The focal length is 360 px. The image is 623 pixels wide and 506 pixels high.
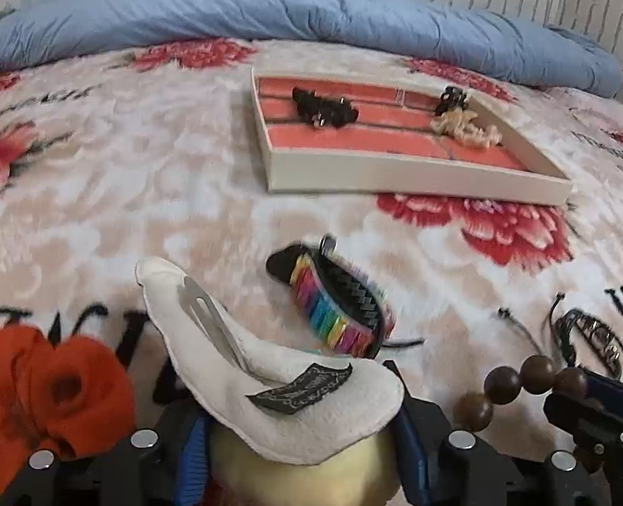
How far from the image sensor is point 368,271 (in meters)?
0.223

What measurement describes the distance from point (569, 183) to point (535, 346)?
9.20 inches

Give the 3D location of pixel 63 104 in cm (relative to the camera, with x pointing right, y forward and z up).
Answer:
(-35.1, 39.6, 22.3)

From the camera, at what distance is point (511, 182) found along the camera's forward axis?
0.303 meters

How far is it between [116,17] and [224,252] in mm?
789

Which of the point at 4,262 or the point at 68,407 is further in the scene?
the point at 4,262

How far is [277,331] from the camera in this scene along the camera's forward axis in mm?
180

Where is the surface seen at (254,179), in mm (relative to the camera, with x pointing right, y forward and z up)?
(-44, 277, 58)

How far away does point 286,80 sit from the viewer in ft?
1.410

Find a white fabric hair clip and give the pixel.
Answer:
(279,378)

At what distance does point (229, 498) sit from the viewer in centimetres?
11.3

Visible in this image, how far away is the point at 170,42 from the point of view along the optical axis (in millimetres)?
683

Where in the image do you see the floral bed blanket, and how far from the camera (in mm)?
(127, 191), 250 mm

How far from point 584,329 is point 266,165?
0.268 meters

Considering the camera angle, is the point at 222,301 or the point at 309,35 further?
the point at 309,35

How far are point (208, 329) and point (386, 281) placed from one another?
0.423 ft

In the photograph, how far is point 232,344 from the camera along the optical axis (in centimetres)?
12.0

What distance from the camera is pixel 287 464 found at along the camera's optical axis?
0.236 feet

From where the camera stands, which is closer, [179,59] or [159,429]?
[159,429]
